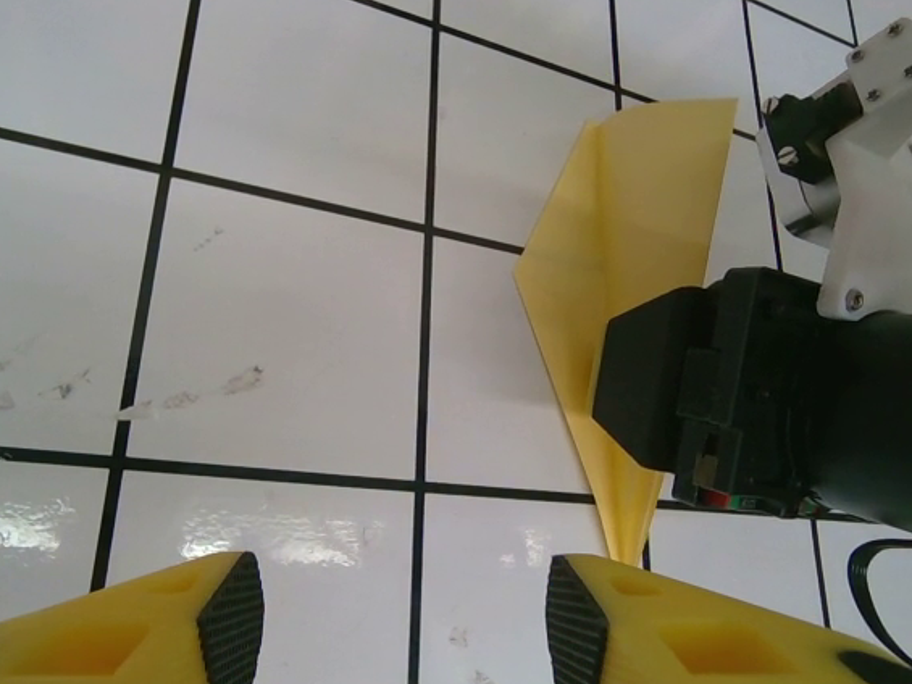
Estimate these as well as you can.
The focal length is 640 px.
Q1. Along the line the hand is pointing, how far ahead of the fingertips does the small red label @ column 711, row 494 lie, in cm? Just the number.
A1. 7.0

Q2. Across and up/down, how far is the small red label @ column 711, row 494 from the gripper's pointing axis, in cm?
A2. right: 8.5; down: 4.0

